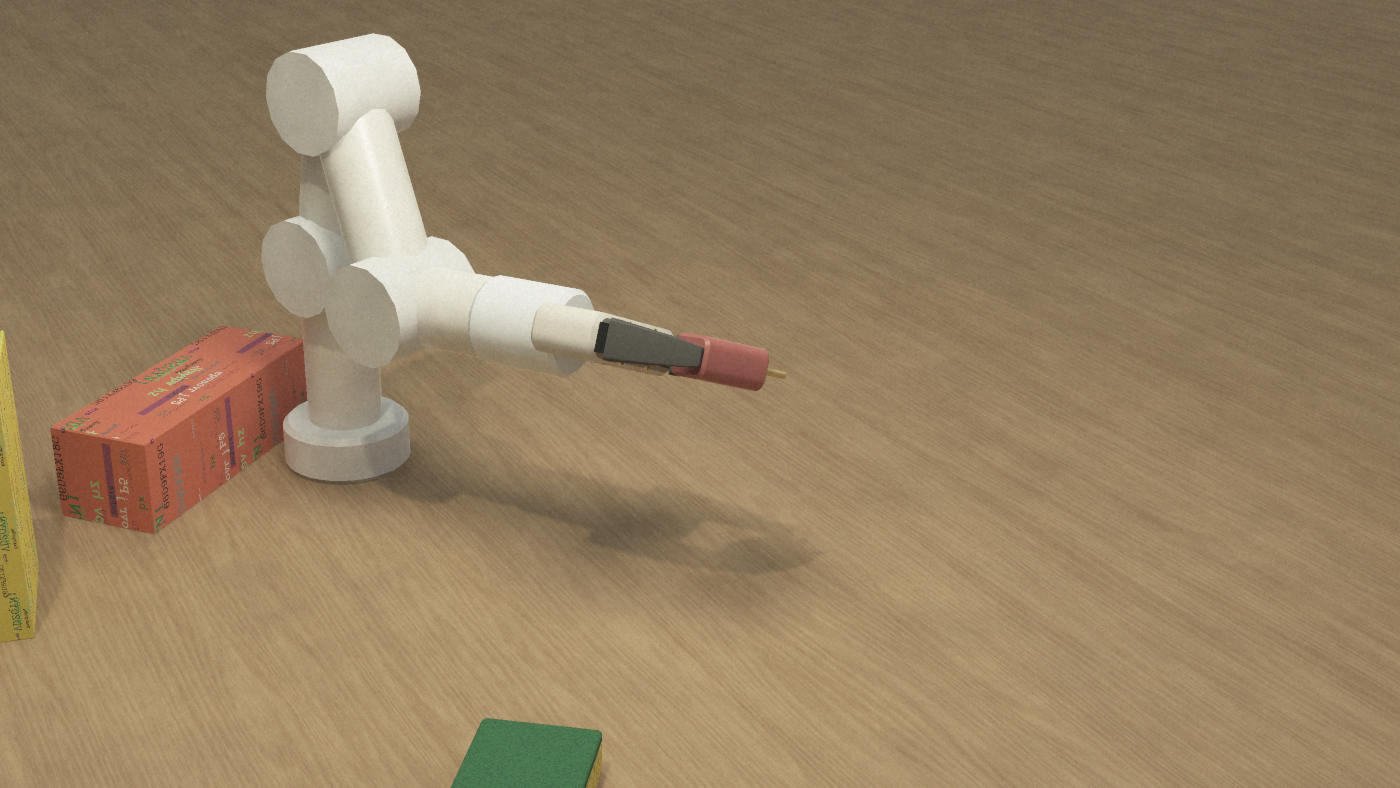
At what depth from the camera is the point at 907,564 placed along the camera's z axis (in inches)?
44.77

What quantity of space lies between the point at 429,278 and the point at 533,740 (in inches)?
13.07

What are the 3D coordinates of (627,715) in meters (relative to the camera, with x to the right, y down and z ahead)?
(-0.041, 0.182, 0.969)

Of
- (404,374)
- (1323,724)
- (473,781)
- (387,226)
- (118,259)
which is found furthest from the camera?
(118,259)

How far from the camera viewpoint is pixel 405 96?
3.748 feet

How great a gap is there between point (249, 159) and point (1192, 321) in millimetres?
1073

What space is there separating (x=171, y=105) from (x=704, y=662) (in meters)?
1.453

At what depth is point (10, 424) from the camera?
40.19 inches

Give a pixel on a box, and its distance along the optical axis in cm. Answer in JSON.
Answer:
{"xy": [178, 429], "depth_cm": 115.6}

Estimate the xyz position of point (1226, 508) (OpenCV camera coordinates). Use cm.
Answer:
(37.7, 8.2, 122.4)

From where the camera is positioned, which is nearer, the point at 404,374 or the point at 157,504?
the point at 157,504

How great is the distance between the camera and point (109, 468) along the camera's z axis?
1140mm

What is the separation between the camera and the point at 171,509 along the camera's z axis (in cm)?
116.3

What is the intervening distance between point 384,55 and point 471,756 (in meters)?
0.489

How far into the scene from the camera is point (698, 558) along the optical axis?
3.733ft

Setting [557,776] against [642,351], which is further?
[642,351]

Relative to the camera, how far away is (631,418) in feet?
4.399

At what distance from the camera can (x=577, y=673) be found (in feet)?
3.305
